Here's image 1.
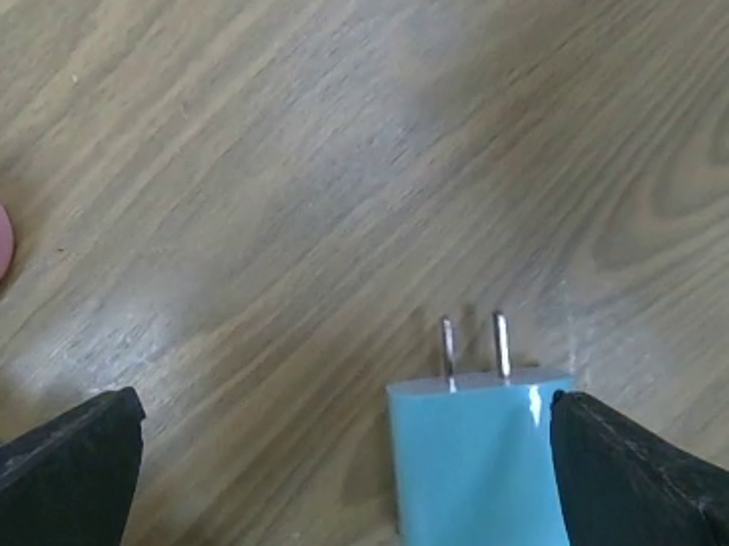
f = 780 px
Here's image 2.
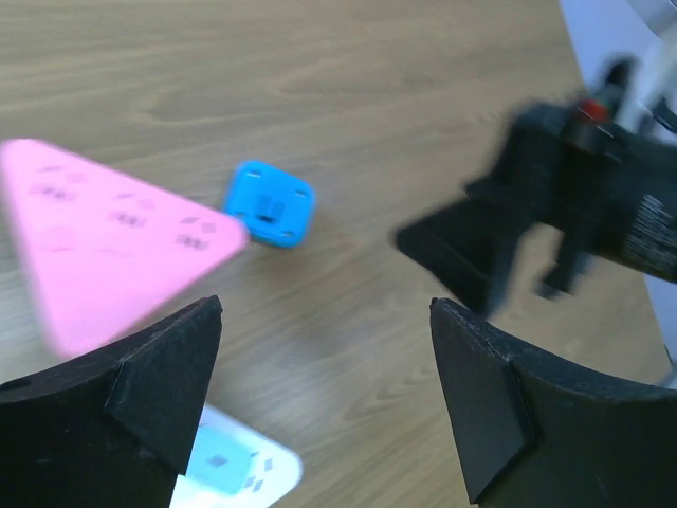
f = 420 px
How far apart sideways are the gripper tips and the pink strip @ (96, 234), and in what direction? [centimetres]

left by 14.0 cm

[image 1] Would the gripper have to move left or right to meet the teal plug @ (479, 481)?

right

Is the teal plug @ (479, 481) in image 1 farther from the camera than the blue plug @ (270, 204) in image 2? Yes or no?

no

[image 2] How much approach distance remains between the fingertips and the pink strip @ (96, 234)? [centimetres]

approx. 8.5 cm

